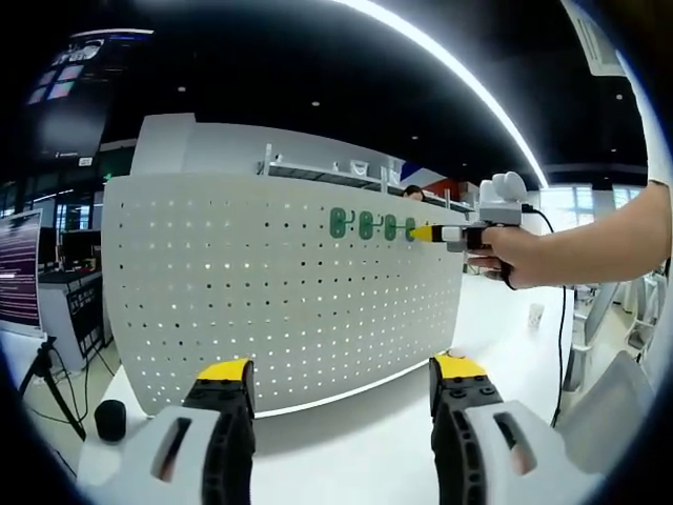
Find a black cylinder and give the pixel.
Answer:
[110, 420]

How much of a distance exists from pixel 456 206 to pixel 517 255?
3916 millimetres

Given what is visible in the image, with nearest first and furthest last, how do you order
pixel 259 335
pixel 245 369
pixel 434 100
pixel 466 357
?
1. pixel 245 369
2. pixel 259 335
3. pixel 466 357
4. pixel 434 100

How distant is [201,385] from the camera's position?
0.240 ft

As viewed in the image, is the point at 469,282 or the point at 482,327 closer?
the point at 482,327

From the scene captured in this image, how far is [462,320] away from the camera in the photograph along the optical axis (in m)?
0.749

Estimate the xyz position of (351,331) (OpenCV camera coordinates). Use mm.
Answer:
(20, 124, 355)

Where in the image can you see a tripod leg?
(52, 384)

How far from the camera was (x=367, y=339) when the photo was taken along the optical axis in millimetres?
374

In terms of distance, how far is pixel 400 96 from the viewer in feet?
6.765

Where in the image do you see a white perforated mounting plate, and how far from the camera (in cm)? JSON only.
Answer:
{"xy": [264, 304], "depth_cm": 28.2}

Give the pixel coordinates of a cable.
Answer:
(561, 337)

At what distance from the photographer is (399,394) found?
366 mm

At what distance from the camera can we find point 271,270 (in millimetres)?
283

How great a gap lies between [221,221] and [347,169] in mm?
3177

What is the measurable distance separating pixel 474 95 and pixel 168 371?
10.587 ft

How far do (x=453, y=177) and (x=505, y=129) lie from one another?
2.003 m

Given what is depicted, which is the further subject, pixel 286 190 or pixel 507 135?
pixel 507 135

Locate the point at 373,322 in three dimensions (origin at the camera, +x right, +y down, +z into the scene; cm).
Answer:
(6.0, 11.5, 37.6)

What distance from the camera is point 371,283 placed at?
1.198 feet

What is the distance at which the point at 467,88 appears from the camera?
170.0 centimetres

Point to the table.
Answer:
[347, 452]
